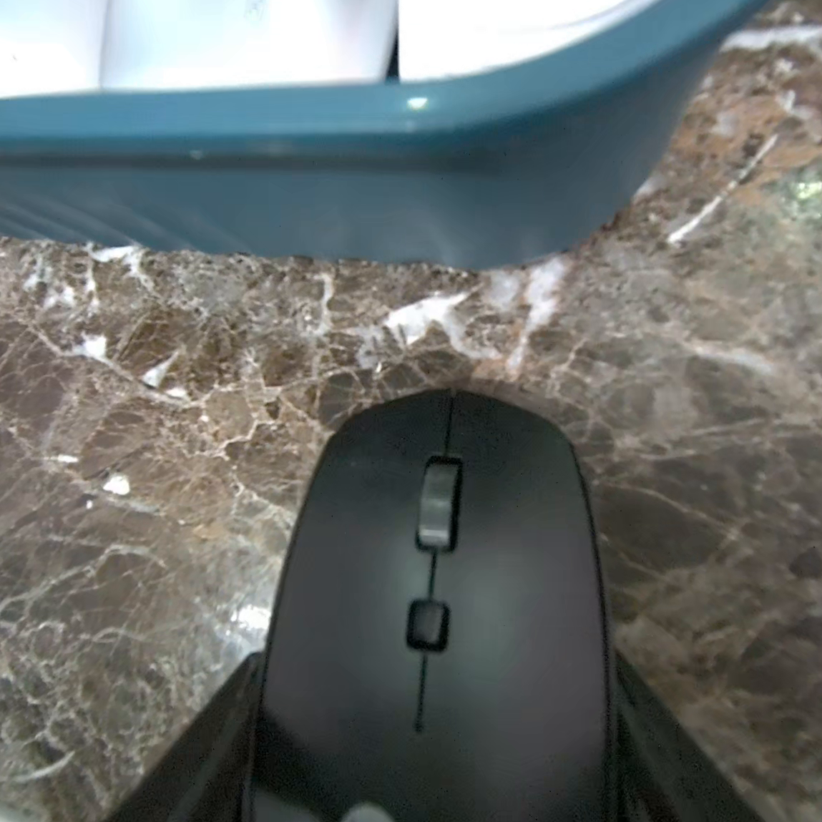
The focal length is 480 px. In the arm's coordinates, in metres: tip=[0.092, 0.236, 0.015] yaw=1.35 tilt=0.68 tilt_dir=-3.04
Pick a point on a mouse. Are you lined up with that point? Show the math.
Mouse: pixel (436, 718)
Where the gripper would land if lowered vertically: (427, 680)
Offset right in the image: about 0.008 m
Offset up in the image: about 0.005 m (as if seen from straight overhead; perspective puts the point's pixel below the landing spot)
Image right, in the arm's axes = (cos(yaw), sin(yaw)) = (cos(1.35), sin(1.35)) = (0.219, 0.976)
Image up, in the arm's axes = (-sin(yaw), cos(yaw)) = (-0.976, 0.219)
Move = offset right * image right + offset up * image up = 0.008 * (0.219, 0.976) + 0.005 * (-0.976, 0.219) = (-0.003, 0.009) m
Goal = tip + move = (0.092, 0.236) + (-0.003, 0.009) = (0.089, 0.245) m
Distance to move = sqrt((-0.003)^2 + 0.009^2) = 0.009 m
Lined up (within 0.02 m)? 0.009 < 0.02, so yes
